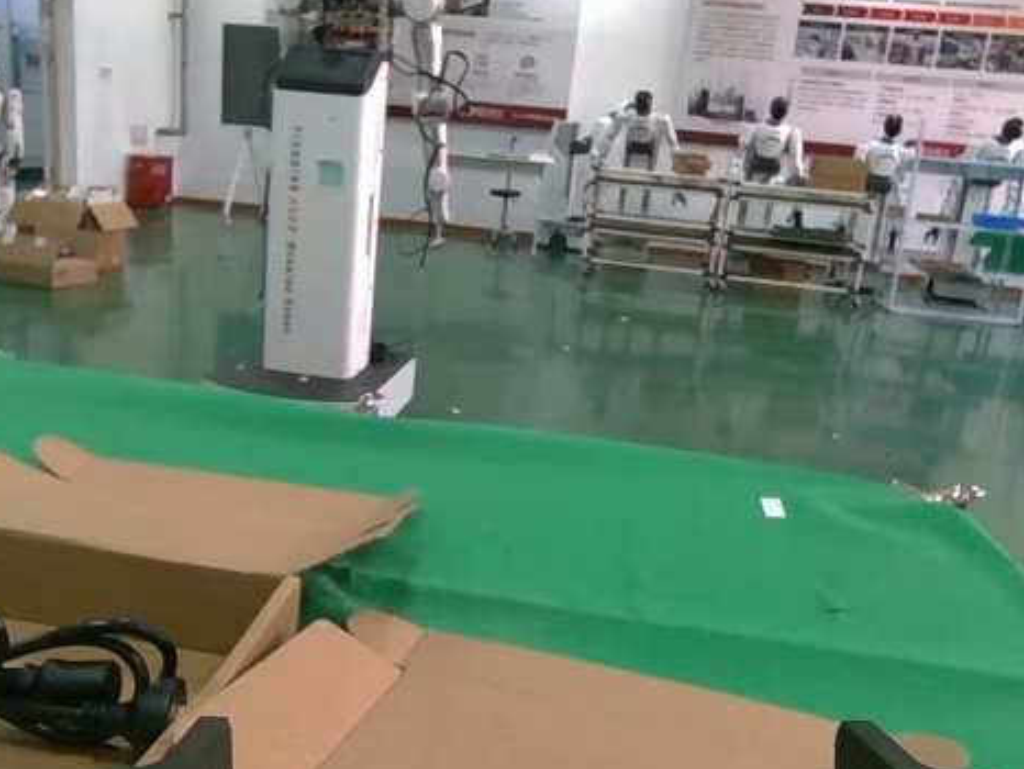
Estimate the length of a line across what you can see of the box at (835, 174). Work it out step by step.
Real size ≈ 36.0 cm
Edge pixels: (809, 174), (866, 174)
Apparent size = 866 − 809 = 57 px
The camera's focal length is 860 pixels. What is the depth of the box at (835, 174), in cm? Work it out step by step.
Depth = focal length × real size ÷ apparent size = 860 × 36.0 ÷ 57 = 543.2 cm
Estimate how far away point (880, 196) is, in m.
5.579
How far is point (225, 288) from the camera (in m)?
4.862
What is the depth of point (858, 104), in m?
6.119
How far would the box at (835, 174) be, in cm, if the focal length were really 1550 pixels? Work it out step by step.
Depth = focal length × real size ÷ apparent size = 1550 × 36.0 ÷ 57 = 978.9 cm
